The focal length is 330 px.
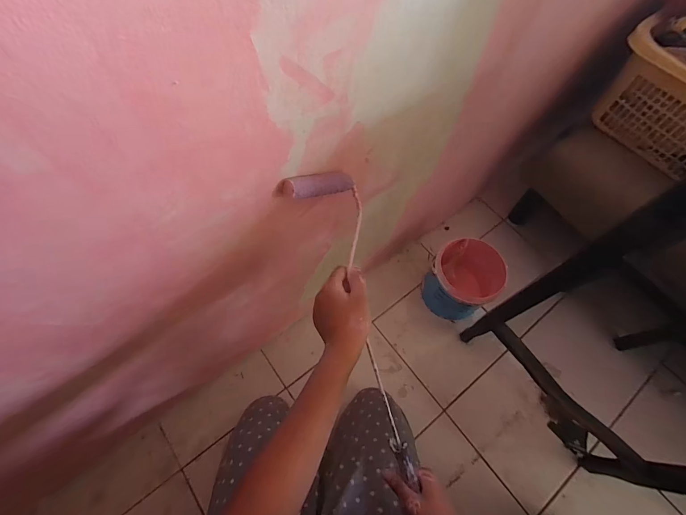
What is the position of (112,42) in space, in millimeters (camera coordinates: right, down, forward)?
(-148, -138, 215)

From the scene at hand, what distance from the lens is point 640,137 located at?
2.620ft

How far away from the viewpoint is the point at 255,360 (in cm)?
93.2

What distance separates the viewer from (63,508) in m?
0.77

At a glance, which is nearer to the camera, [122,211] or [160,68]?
[160,68]

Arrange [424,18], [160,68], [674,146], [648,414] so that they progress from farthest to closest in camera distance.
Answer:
1. [648,414]
2. [674,146]
3. [424,18]
4. [160,68]

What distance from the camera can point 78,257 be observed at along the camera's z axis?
318 mm

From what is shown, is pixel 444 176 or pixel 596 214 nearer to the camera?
pixel 444 176

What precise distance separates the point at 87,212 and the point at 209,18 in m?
0.19

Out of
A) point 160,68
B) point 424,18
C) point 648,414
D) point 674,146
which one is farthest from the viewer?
point 648,414

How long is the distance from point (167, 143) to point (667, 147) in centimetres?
103.0

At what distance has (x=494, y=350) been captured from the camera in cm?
97.5

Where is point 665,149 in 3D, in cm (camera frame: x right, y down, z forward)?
(74.7, -24.9, 77.3)

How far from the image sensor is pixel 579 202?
3.795 feet

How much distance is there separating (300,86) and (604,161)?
109.2 cm

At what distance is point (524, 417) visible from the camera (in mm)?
911

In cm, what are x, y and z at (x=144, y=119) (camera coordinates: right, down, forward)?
(-15.7, -10.9, 26.4)

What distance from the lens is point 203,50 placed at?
256 millimetres

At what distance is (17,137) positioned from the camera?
22.2cm

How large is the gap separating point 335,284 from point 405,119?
0.27 m

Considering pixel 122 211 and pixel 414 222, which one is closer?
pixel 122 211

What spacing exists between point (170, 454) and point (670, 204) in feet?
3.52

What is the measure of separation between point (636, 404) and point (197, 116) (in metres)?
1.41
